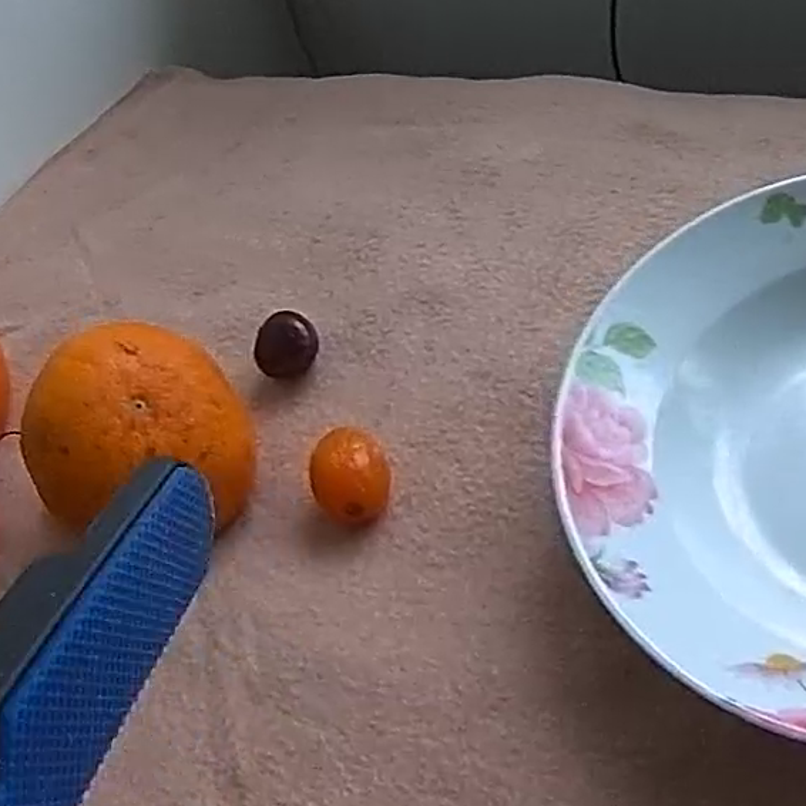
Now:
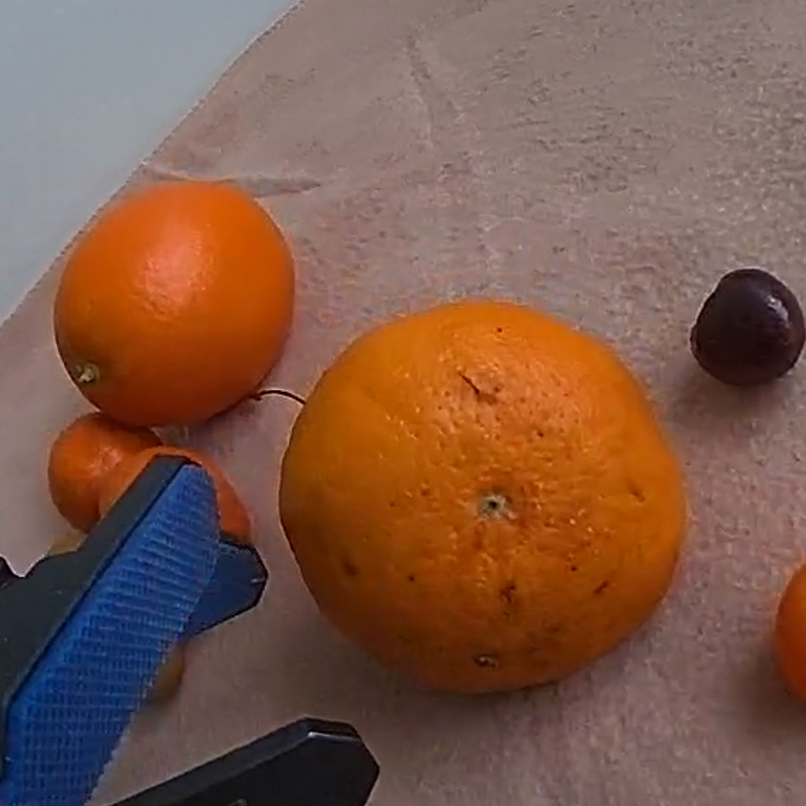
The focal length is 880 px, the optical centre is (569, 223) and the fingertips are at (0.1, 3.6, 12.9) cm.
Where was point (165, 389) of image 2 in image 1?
out of view
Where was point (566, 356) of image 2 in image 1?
[174, 339]
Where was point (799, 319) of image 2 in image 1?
[314, 332]
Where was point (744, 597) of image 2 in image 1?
[299, 486]
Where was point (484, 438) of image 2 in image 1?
[131, 370]
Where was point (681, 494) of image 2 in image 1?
[251, 426]
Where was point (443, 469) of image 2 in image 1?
[111, 385]
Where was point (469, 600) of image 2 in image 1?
[129, 456]
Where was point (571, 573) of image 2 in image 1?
[185, 443]
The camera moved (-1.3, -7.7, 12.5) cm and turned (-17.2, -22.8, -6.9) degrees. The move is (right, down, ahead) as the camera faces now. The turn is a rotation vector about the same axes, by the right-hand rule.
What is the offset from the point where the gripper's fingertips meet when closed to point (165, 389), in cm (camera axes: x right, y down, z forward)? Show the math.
In image 1: out of view, so can't triangulate
Depth by eye ≈ 20.5 cm
Right of the camera ≈ -10.3 cm
Down from the camera ≈ 4.2 cm
From the fingertips = (right, down, depth) - fingertips = (-10.3, 4.2, 20.5) - (0.1, 3.6, 12.9) = (-10.4, 0.6, 7.6) cm
Between the fingers? no
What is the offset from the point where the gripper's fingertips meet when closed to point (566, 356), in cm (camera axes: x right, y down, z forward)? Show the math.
In image 1: (174, 339)
Lens distortion: large, but it mostly cancels out here
Without the rotation = (174, 339) rotated by (17.2, 22.8, 6.9) degrees = (553, 47)
Parallax in y = 47 - 356 = -309 px
Pixels from centre = 47 - 223 = -176 px
Depth = (focal length · move down - pixels from centre · move ahead) / parallax = (880 · (-7.7) - (-176) · 12.5) / (-309) = (-6776 - (-2200)) / (-309) = -4576 / (-309) = 14.8 cm
Right of the camera = (x - centre x) · depth / focal length = (566 - 569) · 14.8 / 880 = -0.1 cm
Down from the camera = (y - centre y) · depth / focal length = (356 - 223) · 14.8 / 880 = 2.2 cm
From the fingertips = (right, down, depth) - fingertips = (-0.1, 2.2, 14.8) - (0.1, 3.6, 12.9) = (-0.2, -1.4, 1.9) cm
Between the fingers? no
